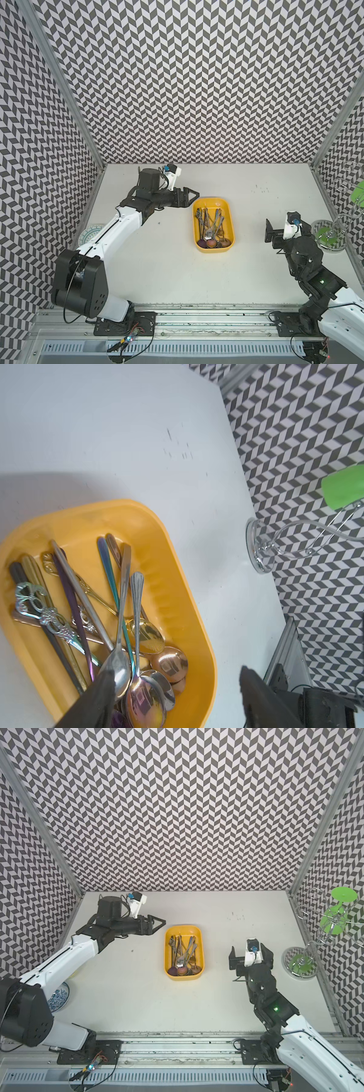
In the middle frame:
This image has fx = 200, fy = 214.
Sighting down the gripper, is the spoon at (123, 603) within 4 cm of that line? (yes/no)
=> no
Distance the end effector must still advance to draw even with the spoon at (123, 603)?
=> It's 14.0 cm.
